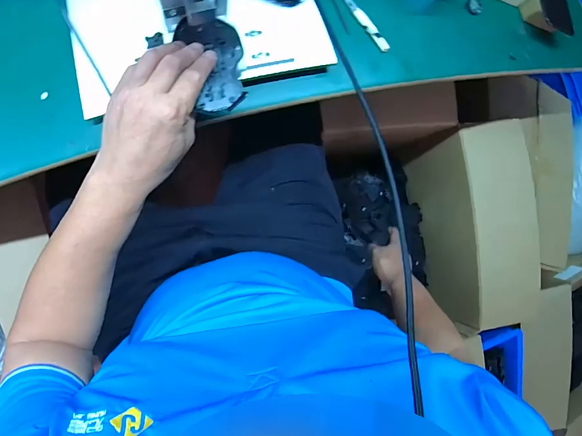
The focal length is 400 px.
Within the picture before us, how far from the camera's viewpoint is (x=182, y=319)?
37.7 cm

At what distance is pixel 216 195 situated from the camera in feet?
1.970

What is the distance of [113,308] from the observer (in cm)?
51.9

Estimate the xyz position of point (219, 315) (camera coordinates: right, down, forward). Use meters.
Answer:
(-0.067, 0.093, 0.372)

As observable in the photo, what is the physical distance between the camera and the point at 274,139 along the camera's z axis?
0.683 meters

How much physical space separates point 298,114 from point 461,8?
346mm

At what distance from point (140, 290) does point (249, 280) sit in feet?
0.652

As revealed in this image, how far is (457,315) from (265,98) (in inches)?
31.47

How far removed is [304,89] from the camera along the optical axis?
0.463 meters

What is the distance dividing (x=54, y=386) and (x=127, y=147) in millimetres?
227

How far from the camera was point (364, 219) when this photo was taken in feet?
3.555

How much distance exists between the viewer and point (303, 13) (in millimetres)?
451

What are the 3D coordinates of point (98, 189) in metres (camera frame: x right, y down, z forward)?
(-0.180, -0.028, 0.346)

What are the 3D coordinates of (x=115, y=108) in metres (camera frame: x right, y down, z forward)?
(-0.160, -0.106, 0.340)

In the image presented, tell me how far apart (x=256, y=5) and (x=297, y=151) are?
30.0cm

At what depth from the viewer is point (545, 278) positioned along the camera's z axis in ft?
2.831

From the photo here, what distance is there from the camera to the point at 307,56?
45.2 centimetres
